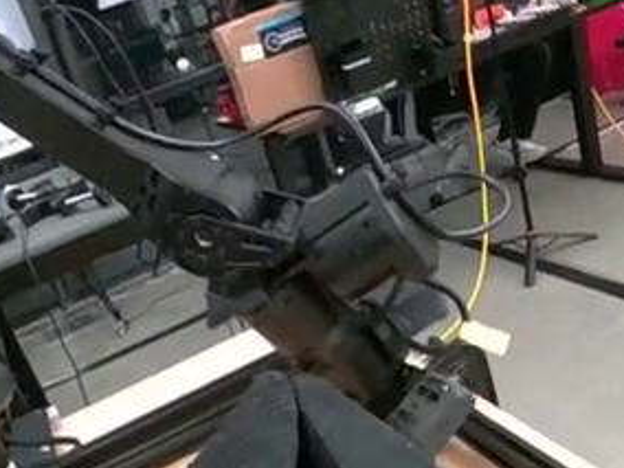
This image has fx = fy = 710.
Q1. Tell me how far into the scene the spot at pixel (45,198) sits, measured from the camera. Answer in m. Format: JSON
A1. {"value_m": 1.12}

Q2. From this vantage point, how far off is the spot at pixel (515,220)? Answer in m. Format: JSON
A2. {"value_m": 3.00}

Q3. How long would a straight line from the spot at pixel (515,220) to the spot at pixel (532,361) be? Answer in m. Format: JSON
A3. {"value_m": 0.99}

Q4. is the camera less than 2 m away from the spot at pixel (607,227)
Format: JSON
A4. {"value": false}

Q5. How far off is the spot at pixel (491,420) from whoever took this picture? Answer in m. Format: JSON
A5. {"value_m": 0.55}

